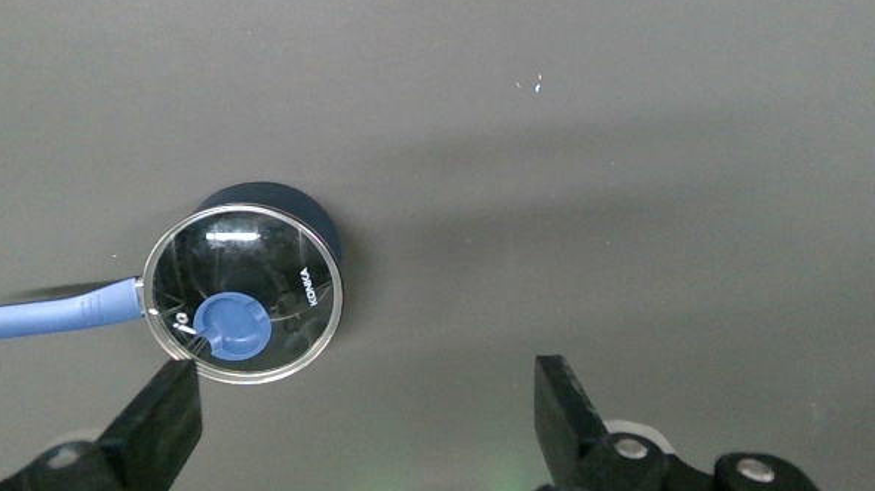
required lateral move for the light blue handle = left
